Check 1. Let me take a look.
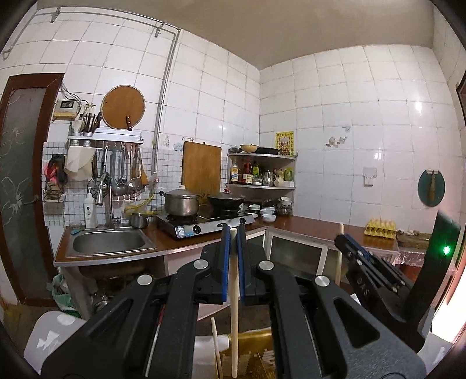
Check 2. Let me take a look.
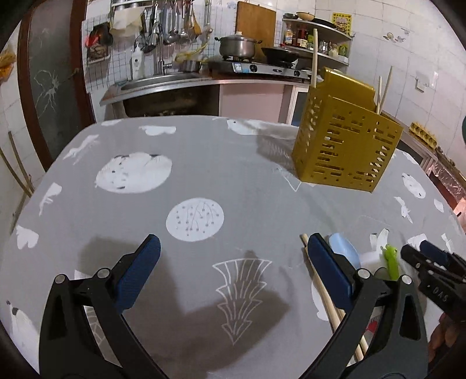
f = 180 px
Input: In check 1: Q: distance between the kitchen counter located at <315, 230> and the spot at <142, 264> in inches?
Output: 51.2 inches.
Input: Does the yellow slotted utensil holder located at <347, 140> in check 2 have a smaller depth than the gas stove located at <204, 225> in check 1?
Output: Yes.
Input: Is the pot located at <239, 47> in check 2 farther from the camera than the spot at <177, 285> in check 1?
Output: Yes.
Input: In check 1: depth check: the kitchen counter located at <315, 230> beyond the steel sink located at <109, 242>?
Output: Yes.
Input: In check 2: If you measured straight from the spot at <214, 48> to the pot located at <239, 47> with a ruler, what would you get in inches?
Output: 14.4 inches.
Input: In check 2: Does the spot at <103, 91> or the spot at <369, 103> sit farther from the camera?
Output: The spot at <103, 91>.
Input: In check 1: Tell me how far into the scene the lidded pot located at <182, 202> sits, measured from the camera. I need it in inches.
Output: 45.2 inches.
